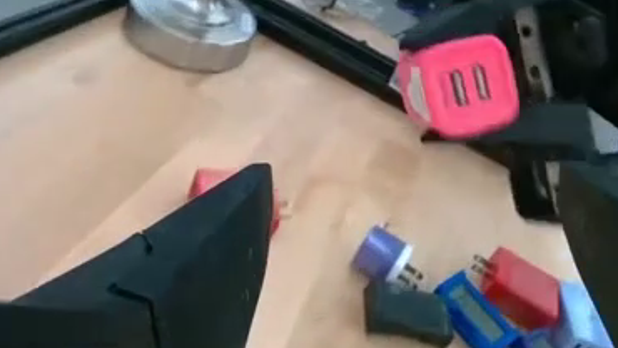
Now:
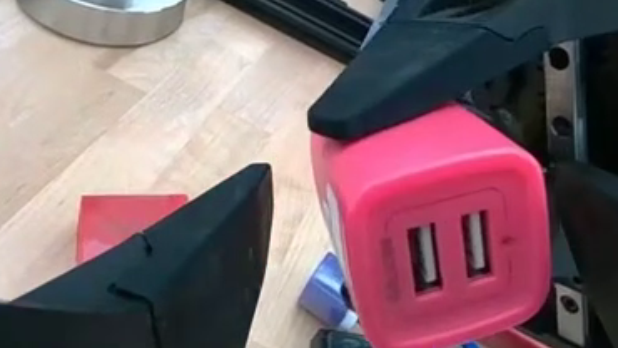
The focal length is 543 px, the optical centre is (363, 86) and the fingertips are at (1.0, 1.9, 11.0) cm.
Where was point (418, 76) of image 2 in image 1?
[449, 21]
